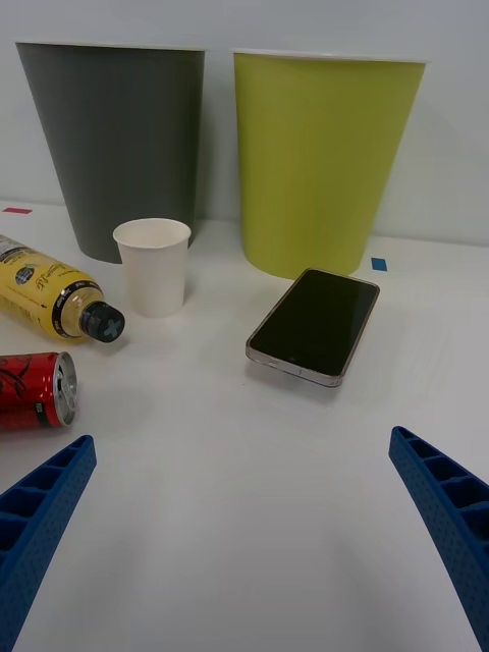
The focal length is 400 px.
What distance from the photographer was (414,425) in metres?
0.304

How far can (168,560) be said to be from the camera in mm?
216

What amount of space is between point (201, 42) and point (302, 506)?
541 millimetres

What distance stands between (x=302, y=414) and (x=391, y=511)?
9.2cm

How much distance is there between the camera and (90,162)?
0.427m

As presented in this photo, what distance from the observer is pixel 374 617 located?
0.651 ft

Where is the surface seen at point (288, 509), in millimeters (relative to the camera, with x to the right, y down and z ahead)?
(28, 112, 243)

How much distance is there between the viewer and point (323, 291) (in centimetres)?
38.8

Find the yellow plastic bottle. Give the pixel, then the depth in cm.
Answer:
[45, 301], 33.4 cm

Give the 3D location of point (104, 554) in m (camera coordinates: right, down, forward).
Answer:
(-0.076, 0.125, 0.217)

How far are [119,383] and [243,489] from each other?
0.138m

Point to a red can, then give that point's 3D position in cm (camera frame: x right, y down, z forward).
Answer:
[33,389], at (-13.4, 4.0, 25.4)

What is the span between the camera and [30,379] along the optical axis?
0.255 metres

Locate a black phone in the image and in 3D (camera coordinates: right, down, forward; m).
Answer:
(315, 324), at (0.062, -0.002, 0.342)

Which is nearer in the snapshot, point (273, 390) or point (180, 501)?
point (180, 501)

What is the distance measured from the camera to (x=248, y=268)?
509mm

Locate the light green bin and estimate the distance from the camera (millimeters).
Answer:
(321, 157), 394 millimeters

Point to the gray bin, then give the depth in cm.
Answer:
(116, 143), 41.3 cm

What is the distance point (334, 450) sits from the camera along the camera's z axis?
0.282m

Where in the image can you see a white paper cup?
[153, 265]

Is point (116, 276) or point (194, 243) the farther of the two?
point (194, 243)

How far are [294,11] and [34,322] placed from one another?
45.8 cm

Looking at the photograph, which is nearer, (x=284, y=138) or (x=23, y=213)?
(x=284, y=138)
